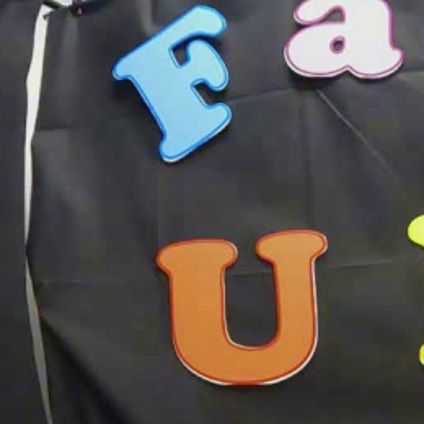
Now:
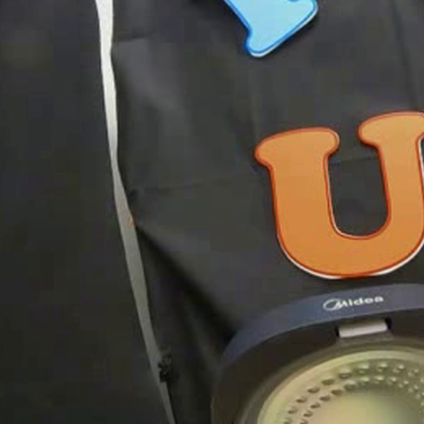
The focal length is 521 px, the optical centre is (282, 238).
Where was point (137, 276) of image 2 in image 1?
[41, 364]
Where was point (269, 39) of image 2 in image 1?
[181, 146]
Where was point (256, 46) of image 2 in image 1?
[169, 151]
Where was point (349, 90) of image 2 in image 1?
[252, 203]
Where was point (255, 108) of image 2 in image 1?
[161, 213]
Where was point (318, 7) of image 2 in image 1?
[232, 116]
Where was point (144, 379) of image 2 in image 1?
out of view
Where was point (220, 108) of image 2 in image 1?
[129, 210]
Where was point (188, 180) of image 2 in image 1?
[92, 275]
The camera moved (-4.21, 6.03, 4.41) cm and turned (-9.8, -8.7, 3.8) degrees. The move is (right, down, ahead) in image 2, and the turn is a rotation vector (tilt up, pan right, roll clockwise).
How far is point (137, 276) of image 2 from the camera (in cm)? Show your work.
In image 1: (41, 364)
Lens distortion: too large to triangulate
Estimated depth ≈ 107.7 cm
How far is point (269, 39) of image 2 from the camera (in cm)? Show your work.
In image 1: (181, 146)
Lens distortion: too large to triangulate
Estimated depth ≈ 96.8 cm
